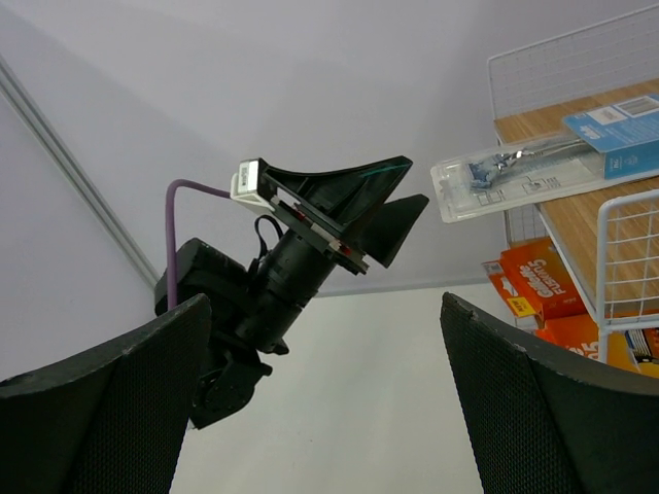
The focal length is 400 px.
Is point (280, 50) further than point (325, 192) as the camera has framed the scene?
Yes

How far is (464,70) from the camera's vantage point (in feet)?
2.079

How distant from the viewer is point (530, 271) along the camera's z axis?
1.438 feet

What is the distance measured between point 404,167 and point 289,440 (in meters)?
0.555

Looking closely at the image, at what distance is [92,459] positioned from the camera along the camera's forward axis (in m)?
0.075

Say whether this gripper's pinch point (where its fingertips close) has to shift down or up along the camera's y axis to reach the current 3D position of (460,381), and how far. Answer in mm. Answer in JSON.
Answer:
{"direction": "down", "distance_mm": 21}

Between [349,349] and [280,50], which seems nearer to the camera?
[280,50]

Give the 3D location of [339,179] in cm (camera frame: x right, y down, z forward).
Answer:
(0.9, -5.6, 32.8)

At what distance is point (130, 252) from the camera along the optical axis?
1.078 m

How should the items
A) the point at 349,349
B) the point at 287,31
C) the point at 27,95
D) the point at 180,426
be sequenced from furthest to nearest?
the point at 27,95
the point at 349,349
the point at 287,31
the point at 180,426

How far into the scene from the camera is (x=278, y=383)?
0.801m

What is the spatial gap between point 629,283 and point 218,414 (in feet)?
1.066

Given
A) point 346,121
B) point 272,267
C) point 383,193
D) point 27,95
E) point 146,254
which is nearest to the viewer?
point 383,193

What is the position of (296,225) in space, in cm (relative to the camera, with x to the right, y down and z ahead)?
(-2.6, -1.8, 33.2)

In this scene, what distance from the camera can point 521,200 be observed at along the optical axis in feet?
0.998

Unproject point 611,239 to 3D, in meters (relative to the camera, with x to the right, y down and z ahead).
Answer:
(0.171, -0.005, 0.240)

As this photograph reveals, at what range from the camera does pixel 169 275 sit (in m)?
0.311

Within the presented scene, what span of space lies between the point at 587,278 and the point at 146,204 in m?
0.968

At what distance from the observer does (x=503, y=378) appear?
9.6 cm

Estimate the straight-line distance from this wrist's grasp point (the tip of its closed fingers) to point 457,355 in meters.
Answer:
0.050

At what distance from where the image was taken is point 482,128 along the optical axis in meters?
0.679

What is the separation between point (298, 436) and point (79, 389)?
683mm

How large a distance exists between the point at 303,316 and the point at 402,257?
26.5cm

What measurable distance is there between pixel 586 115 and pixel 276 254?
0.947 feet

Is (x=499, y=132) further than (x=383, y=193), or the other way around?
(x=499, y=132)

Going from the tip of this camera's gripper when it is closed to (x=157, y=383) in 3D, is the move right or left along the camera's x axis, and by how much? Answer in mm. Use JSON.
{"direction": "left", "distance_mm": 42}

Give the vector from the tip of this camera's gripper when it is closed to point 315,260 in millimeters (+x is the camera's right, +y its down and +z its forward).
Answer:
(-8, -10, 196)
